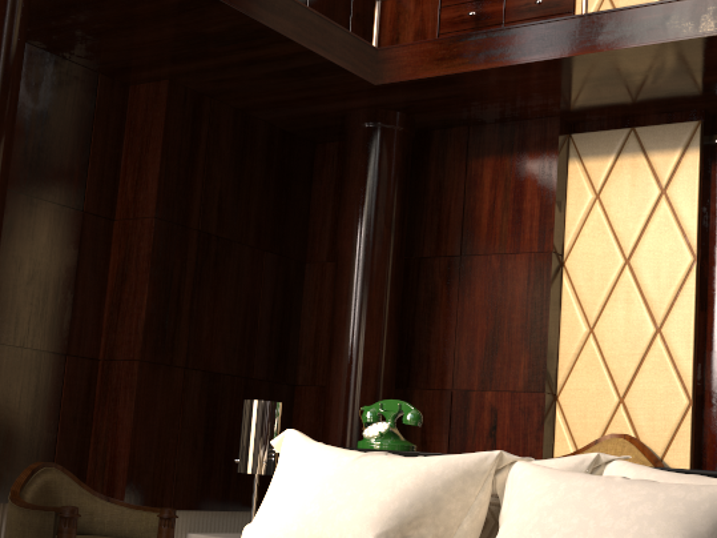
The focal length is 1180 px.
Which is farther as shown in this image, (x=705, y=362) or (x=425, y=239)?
(x=425, y=239)

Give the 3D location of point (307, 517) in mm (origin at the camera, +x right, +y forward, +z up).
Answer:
(-88, 2053, -432)

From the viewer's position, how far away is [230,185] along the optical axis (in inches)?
213

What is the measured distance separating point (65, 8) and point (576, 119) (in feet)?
7.31

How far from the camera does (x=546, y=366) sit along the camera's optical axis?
16.4 ft

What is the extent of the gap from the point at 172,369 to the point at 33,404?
0.60m

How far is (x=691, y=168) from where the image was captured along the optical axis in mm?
4893

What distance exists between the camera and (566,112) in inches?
202

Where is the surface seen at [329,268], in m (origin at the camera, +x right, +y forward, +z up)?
(-0.14, 5.76, 0.00)

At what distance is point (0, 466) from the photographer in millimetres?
4620

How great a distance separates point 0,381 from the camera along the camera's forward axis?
4.63m

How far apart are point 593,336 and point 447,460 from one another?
10.1 ft

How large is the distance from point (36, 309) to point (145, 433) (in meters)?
0.68

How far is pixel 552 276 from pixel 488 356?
450 mm

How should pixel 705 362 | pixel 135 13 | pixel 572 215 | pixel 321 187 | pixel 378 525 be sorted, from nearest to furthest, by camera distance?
pixel 378 525 → pixel 135 13 → pixel 705 362 → pixel 572 215 → pixel 321 187

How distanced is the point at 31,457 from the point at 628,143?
2.81 meters

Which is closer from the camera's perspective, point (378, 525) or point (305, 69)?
point (378, 525)

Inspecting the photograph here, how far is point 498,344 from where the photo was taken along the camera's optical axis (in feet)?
16.9

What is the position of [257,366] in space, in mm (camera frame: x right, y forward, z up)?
(-472, 5523, -458)

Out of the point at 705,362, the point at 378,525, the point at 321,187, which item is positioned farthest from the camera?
the point at 321,187

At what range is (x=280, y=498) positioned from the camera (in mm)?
2120

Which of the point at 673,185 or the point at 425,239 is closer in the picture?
the point at 673,185

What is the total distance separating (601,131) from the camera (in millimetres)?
5157
